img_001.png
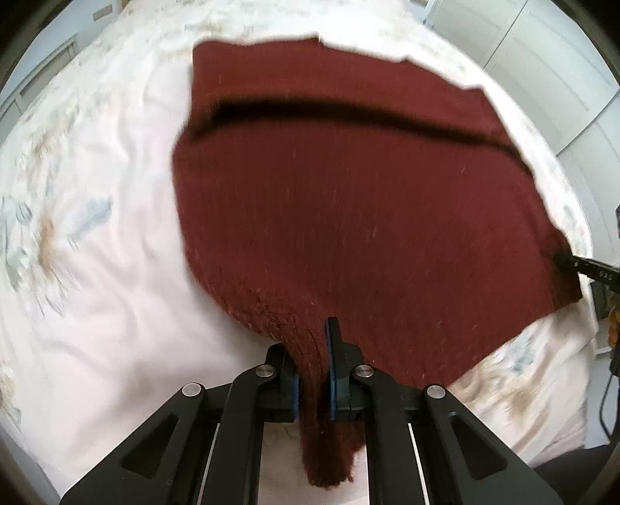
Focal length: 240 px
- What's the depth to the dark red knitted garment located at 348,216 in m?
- 0.145 meters.
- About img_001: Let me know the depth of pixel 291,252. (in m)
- 0.131 meters.
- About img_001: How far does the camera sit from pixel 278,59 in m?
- 0.182 meters.
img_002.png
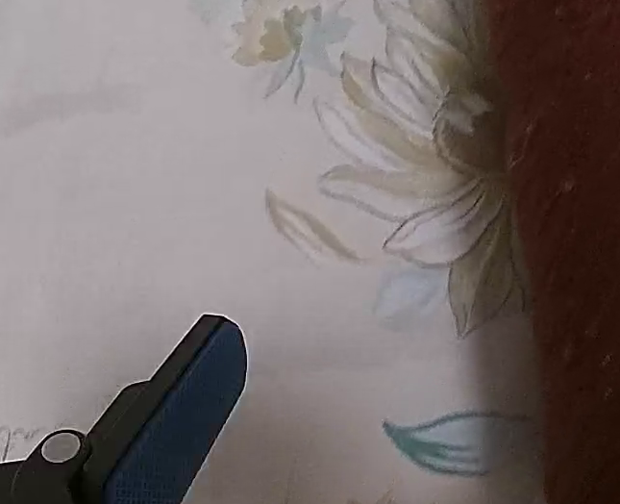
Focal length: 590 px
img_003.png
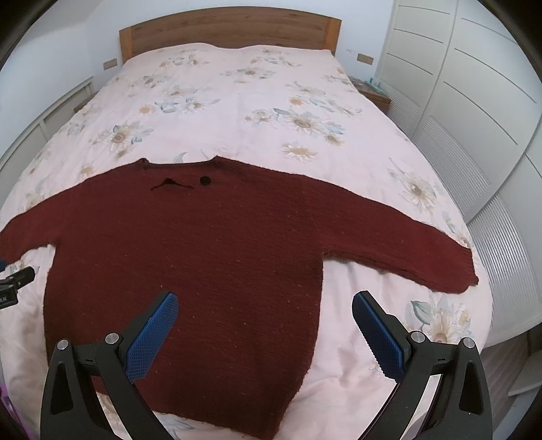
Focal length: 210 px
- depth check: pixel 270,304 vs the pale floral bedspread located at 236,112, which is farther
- The pale floral bedspread located at 236,112.
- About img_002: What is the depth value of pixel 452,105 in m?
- 0.205 meters.
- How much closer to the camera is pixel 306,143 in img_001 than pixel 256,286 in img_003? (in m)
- 0.114 meters.
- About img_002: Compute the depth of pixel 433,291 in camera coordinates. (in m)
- 0.194 meters.
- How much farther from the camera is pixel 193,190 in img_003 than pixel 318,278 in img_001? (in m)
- 0.227 meters.
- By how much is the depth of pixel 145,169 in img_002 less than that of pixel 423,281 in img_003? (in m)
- 0.089 meters.
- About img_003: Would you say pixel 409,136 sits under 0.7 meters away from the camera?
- No.
